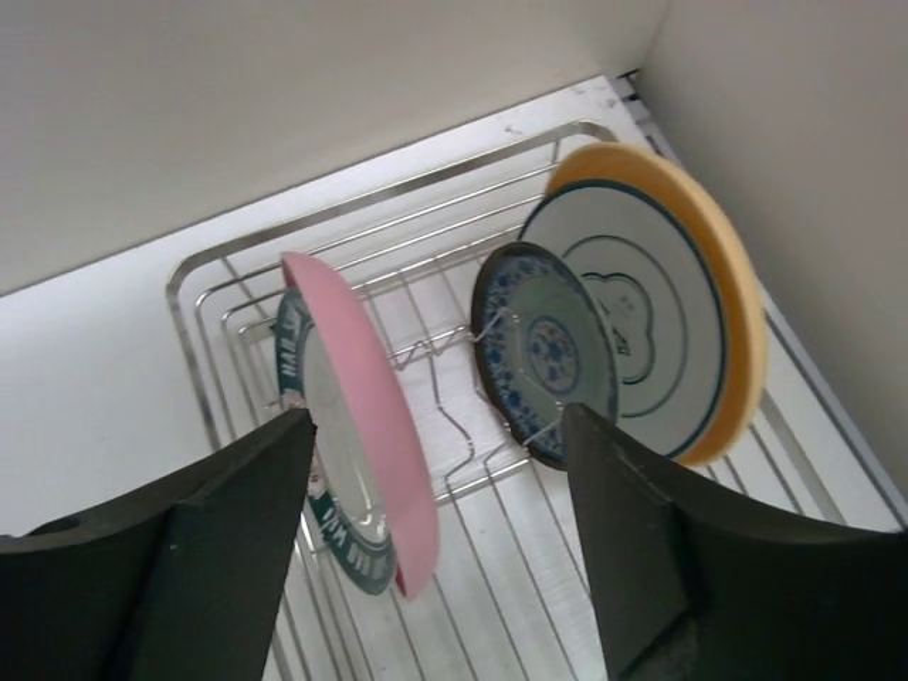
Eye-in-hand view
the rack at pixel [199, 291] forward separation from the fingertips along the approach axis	9.6 in.
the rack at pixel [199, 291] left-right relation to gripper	Left.
